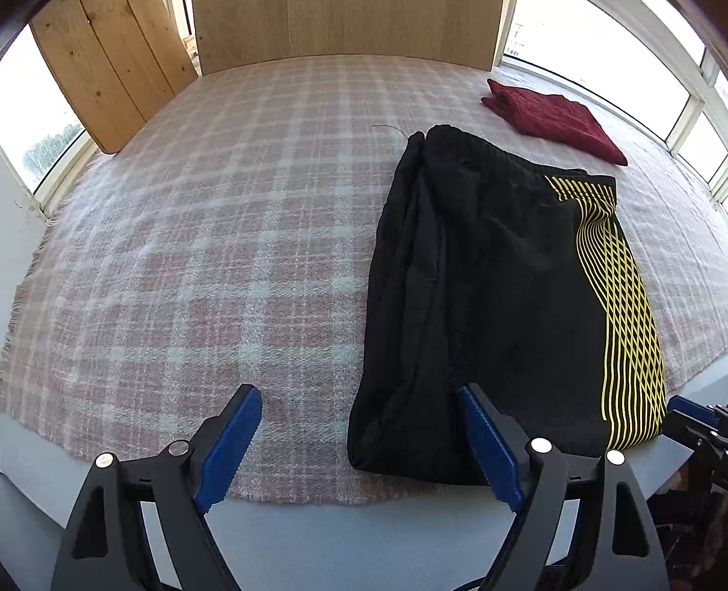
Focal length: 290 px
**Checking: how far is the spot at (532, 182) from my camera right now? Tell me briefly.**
Estimated at 187 mm.

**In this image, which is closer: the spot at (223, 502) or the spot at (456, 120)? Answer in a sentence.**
I'd say the spot at (223, 502).

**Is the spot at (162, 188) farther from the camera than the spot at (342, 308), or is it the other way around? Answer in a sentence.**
My answer is the spot at (162, 188).

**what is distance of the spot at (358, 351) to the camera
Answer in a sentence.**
It's about 144 mm away.

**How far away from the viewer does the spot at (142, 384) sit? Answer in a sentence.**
The depth is 126 mm.

